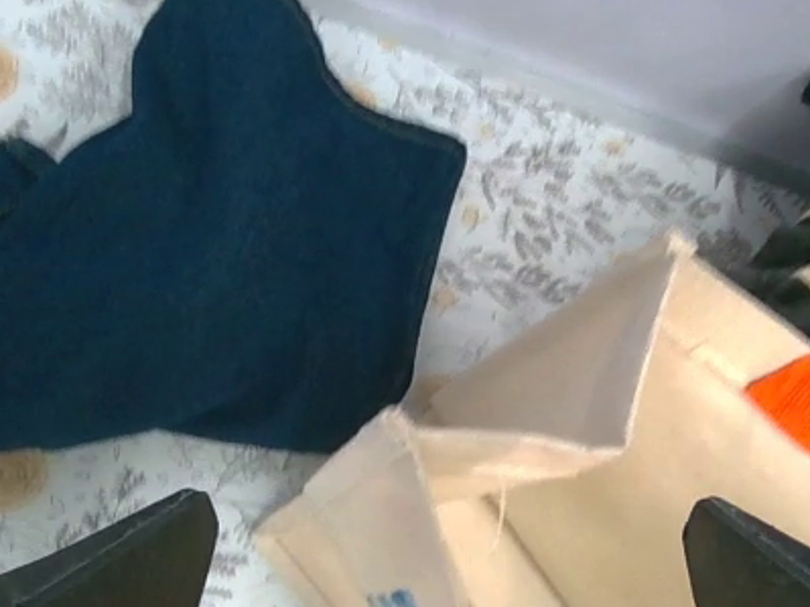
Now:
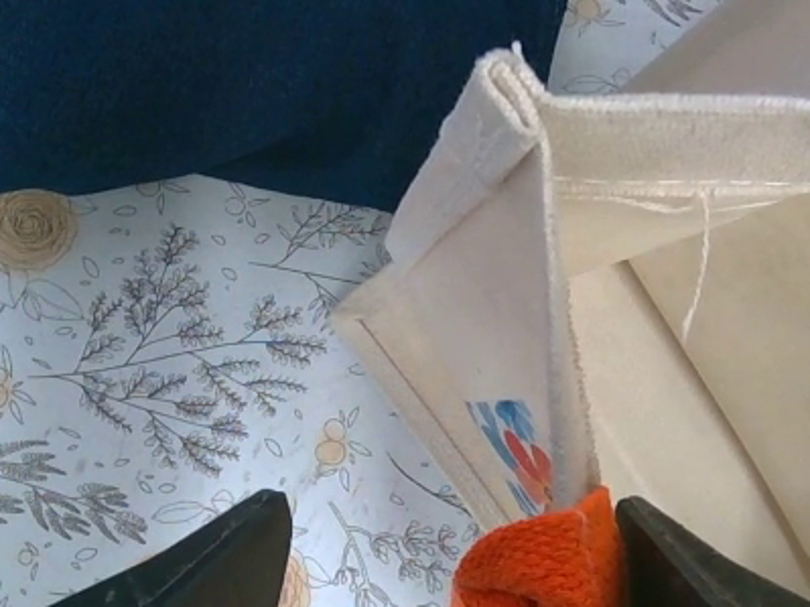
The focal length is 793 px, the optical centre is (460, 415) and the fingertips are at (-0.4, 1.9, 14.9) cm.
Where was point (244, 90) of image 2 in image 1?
[192, 376]
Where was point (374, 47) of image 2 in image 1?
[288, 345]
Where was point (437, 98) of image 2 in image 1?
[333, 378]
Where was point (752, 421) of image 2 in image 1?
[585, 603]
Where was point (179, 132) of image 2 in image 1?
[141, 404]
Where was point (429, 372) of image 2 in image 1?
[333, 577]
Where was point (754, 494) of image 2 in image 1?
out of view
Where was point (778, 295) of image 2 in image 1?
[586, 510]
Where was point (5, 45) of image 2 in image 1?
[15, 351]
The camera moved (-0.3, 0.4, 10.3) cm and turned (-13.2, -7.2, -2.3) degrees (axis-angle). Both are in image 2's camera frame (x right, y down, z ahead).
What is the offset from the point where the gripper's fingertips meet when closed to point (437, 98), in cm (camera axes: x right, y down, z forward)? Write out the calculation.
In image 1: (333, 378)
Lens distortion: small
Without the rotation = (333, 378) rotated by (13.2, 7.2, 2.3) degrees = (437, 188)
Disparity in y = 188 - 98 = 90 px
Pixels from centre = 188 - 415 = -227 px
Depth = (focal length * move down - pixels from centre * move ahead) / disparity = (793 * 0.4 - (-227) * 10.3) / 90 = (317.2 - (-2338.1)) / 90 = 2655.3 / 90 = 29.5 cm
Right of the camera = (x - centre x) * depth / focal length = (437 - 460) * 29.5 / 793 = -0.9 cm
Down from the camera = (y - centre y) * depth / focal length = (98 - 415) * 29.5 / 793 = -11.8 cm
From the fingertips = (right, down, depth) - fingertips = (-0.9, -11.8, 29.5) - (-0.4, 1.9, 14.9) = (-0.5, -13.7, 14.6) cm
Between the fingers? no
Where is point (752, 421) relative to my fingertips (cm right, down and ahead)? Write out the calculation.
In image 1: (585, 603)
Lens distortion: small
Without the rotation = (585, 603) rotated by (13.2, 7.2, 2.3) degrees = (681, 426)
Disparity in x = 681 - 752 = -71 px
Pixels from centre = 681 - 460 = 221 px
Depth = (focal length * move right - pixels from centre * move ahead) / disparity = (793 * (-0.3) - 221 * 10.3) / (-71) = (-237.9 - 2276.3) / (-71) = -2514.2 / (-71) = 35.4 cm
Right of the camera = (x - centre x) * depth / focal length = (752 - 460) * 35.4 / 793 = 13.0 cm
Down from the camera = (y - centre y) * depth / focal length = (421 - 415) * 35.4 / 793 = 0.3 cm
From the fingertips = (right, down, depth) - fingertips = (13.0, 0.3, 35.4) - (-0.4, 1.9, 14.9) = (13.4, -1.6, 20.5) cm
Between the fingers? no
